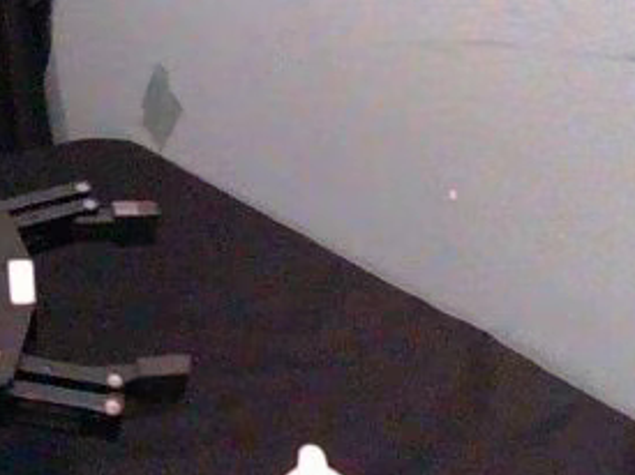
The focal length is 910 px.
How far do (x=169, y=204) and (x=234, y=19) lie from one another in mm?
150

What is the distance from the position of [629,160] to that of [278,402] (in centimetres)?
21.3

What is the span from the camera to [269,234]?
0.66 m

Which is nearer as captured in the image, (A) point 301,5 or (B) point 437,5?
(B) point 437,5

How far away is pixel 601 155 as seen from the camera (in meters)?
0.46

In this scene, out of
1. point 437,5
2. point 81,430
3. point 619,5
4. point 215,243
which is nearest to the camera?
point 81,430

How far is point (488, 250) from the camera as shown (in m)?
0.53

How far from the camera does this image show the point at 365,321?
1.807 ft

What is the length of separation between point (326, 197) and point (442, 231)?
10.9 cm

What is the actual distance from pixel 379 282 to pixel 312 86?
0.14 m

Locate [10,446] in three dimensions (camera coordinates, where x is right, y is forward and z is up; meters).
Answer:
(-0.153, 0.442, -0.104)

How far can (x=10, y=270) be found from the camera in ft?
1.05

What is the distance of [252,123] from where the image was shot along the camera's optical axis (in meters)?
0.68

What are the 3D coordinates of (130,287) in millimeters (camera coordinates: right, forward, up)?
(-123, 591, -33)

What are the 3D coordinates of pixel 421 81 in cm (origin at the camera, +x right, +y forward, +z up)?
(6.0, 53.6, 9.1)

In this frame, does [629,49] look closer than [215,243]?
Yes

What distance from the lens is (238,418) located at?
467 mm

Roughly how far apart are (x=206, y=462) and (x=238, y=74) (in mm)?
334

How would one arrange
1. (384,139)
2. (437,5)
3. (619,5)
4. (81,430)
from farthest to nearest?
(384,139) → (437,5) → (619,5) → (81,430)

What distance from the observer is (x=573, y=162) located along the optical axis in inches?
18.44

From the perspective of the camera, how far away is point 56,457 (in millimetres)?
435

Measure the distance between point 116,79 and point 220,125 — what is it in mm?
169

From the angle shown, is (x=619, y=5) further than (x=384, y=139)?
No
